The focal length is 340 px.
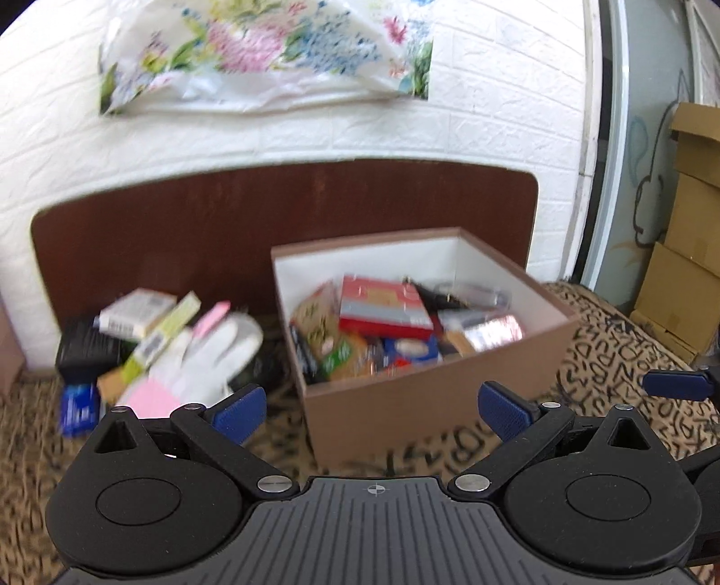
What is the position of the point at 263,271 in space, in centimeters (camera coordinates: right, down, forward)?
(-15.4, -4.8, 45.4)

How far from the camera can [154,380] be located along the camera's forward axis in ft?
0.92

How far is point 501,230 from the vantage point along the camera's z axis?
0.56 meters

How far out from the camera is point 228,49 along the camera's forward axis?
290 mm

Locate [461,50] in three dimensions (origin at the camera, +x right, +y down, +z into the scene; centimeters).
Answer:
(14.6, -42.2, 42.3)

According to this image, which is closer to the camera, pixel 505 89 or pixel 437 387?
pixel 437 387

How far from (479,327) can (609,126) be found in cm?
70.7

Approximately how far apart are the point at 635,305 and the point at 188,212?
1371 mm

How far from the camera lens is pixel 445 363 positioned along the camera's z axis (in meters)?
0.26

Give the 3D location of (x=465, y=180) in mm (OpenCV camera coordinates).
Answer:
(148, -200, 498)

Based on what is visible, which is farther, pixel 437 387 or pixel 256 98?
pixel 256 98

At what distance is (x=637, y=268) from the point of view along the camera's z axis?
3.051ft

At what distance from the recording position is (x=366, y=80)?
1.217 feet

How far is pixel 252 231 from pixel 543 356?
15.31 inches

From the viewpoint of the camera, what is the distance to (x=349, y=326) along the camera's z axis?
35.0 centimetres

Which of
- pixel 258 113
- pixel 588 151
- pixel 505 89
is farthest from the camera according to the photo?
pixel 588 151

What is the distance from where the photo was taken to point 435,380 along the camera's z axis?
0.885 feet

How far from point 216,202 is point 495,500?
1.436 feet

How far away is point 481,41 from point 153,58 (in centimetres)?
50.7

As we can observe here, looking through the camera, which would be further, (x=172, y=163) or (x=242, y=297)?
(x=242, y=297)

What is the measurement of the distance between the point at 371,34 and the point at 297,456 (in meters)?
0.49

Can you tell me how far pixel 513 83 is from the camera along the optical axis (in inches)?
19.01

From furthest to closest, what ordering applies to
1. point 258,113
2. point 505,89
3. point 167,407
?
point 505,89
point 258,113
point 167,407
